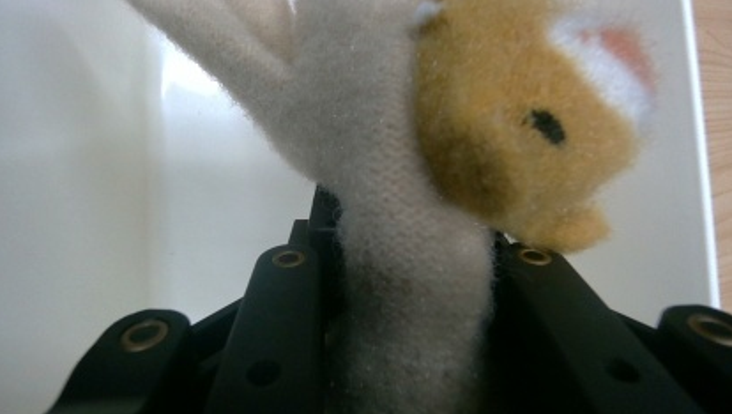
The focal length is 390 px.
<question>Nearer to camera: the spot at pixel x=313, y=356, or the spot at pixel x=236, y=115?</question>
<answer>spot at pixel x=313, y=356</answer>
<question>Where along the depth axis is the spot at pixel x=301, y=321, counting from the camera in cm? Digits only.</question>
<answer>6.0</answer>
<question>Depth estimate for the spot at pixel x=678, y=289, please. Give it in cm. Digits only.</question>
<answer>24.1</answer>
<question>Please tell me the depth of the spot at pixel x=34, y=245 as seen from the camera. Give it in cm. Digits only.</question>
<answer>16.1</answer>
<question>Need to know if the spot at pixel x=106, y=133 is further from the camera than the spot at pixel x=678, y=197.</question>
<answer>no</answer>
